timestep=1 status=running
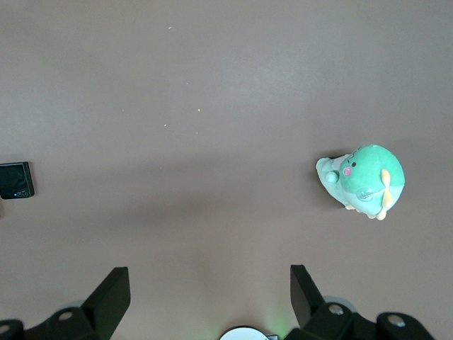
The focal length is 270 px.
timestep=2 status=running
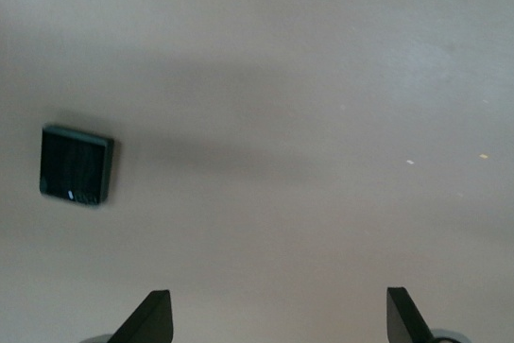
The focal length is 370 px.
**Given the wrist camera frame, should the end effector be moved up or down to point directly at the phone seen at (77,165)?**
up

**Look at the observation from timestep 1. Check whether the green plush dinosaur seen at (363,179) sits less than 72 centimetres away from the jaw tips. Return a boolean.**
true

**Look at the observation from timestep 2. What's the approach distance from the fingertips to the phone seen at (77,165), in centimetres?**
roughly 24.3 centimetres

